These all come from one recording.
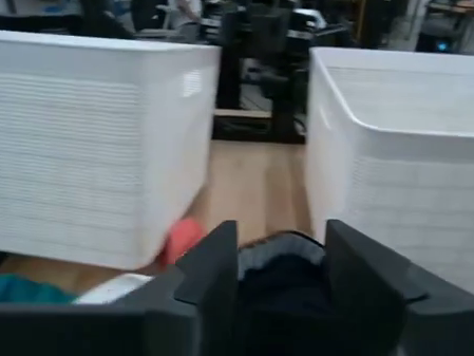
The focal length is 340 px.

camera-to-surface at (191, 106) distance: 0.413 metres.
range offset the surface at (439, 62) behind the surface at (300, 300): 0.274 metres.
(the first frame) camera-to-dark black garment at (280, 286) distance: 0.236 metres.
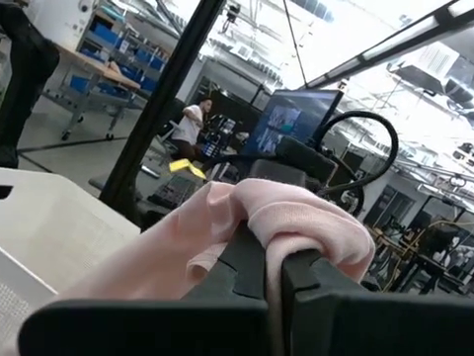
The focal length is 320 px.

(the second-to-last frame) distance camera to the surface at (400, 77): 0.511 metres.
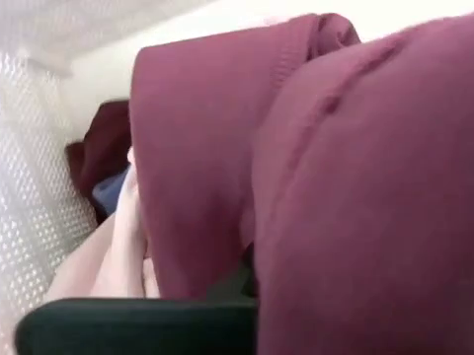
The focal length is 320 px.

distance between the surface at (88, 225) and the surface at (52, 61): 0.097 metres.
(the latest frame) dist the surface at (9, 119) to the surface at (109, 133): 0.044 metres.
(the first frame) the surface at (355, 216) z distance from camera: 0.306 metres.
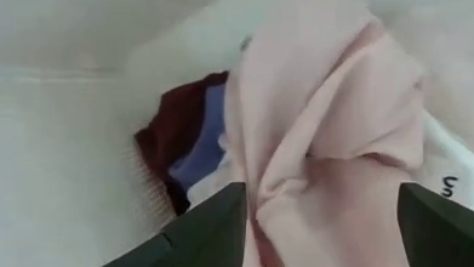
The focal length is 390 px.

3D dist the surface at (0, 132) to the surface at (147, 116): 0.106 metres.
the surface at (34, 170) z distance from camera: 0.180 metres.
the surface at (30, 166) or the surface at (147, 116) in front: The surface at (30, 166).
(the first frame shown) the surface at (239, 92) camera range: 1.083 metres.
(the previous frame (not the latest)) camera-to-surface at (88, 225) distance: 0.181 metres.
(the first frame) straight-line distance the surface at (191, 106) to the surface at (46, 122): 0.161 metres.
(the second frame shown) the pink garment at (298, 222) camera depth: 0.091 metres.
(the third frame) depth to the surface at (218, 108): 0.095 metres.
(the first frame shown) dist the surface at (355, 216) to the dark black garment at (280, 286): 0.112 metres.
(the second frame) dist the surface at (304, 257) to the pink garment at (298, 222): 0.015 metres.
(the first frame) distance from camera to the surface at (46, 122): 0.305 metres.
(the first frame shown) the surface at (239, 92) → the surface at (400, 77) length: 0.632 metres.
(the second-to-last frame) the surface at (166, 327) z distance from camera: 0.036 metres.
